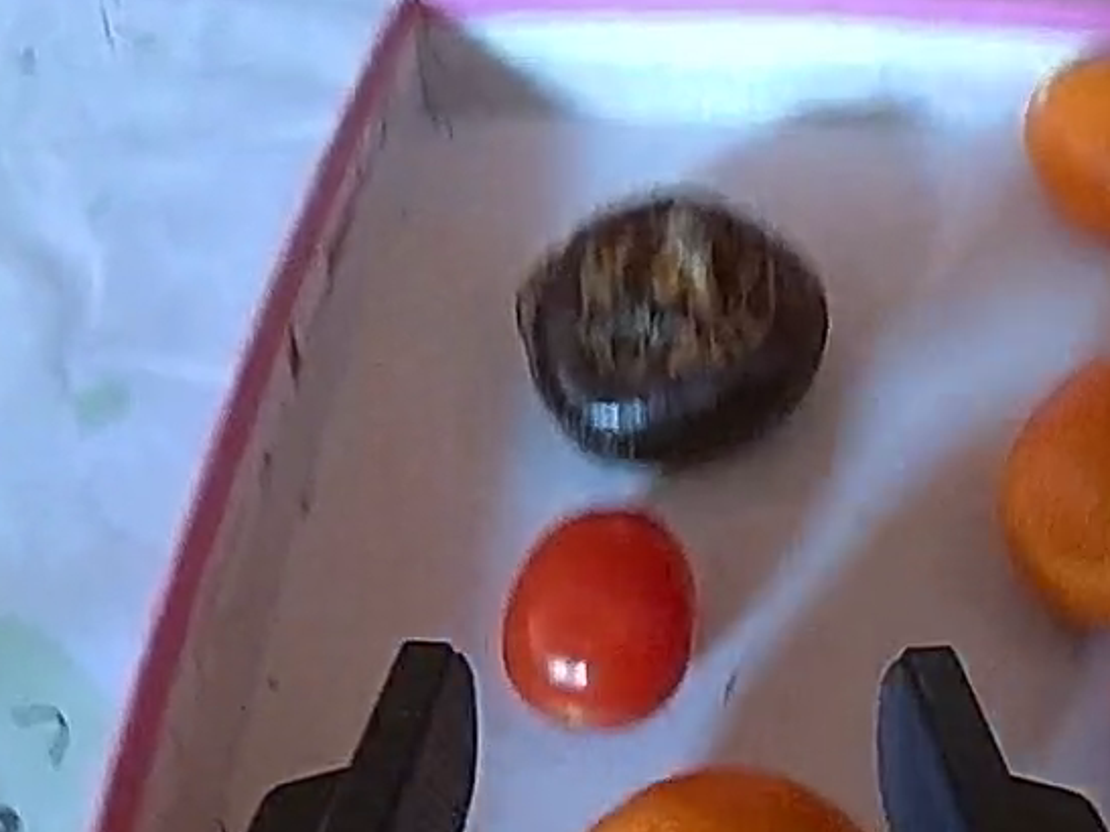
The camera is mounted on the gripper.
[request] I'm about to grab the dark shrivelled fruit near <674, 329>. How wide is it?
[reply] The dark shrivelled fruit near <674, 329> measures 47 mm across.
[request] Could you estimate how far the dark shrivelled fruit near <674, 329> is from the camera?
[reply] The range from the camera to the dark shrivelled fruit near <674, 329> is 186 mm.
